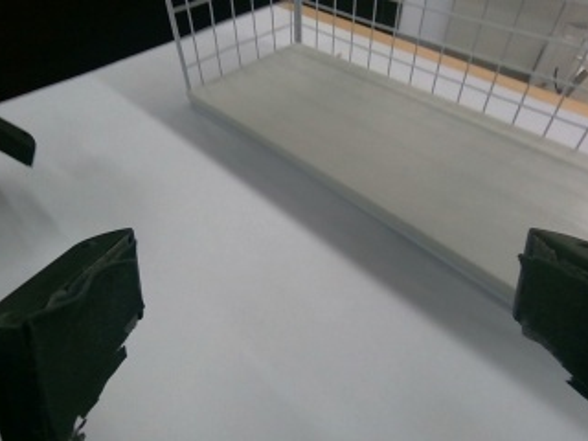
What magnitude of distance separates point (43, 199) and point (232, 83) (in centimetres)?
20.0

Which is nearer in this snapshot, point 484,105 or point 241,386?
point 241,386

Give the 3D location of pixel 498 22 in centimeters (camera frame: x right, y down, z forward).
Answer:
(78.1, -75.4, 151.6)

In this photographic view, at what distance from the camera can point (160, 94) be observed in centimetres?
41.3

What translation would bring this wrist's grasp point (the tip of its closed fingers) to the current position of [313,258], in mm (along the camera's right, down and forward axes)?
(5, 18, 152)

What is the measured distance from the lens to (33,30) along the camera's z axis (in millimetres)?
1028

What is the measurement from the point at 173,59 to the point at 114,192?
0.223 meters

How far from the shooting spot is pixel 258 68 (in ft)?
1.368

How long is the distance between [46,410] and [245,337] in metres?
0.174

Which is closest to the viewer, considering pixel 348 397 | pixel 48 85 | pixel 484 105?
pixel 348 397

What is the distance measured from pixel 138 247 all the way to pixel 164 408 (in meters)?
0.115

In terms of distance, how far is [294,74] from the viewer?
1.326 ft

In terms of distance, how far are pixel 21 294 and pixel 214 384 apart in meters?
0.167

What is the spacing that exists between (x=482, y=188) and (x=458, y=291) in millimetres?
82

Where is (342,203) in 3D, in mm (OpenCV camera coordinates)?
(36, -13, 298)

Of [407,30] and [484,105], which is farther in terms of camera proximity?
[407,30]

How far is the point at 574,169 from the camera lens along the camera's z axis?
0.951 ft

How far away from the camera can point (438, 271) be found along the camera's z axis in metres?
0.253

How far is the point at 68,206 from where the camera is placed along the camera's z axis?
1.008 ft

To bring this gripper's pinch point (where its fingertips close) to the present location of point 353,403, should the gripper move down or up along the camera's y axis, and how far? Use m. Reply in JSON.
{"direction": "down", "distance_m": 0.087}

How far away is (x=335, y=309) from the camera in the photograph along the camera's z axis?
23.9 cm

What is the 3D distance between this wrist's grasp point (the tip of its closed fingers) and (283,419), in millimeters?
128

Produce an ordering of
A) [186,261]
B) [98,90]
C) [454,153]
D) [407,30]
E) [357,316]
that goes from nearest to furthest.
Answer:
[357,316], [186,261], [454,153], [98,90], [407,30]

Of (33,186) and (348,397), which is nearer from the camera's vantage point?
(348,397)

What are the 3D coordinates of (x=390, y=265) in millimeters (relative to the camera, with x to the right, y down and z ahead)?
(62, 29, 258)

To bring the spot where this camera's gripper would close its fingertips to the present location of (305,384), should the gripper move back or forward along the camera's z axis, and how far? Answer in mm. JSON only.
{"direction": "forward", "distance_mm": 97}

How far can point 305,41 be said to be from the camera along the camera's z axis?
0.480m
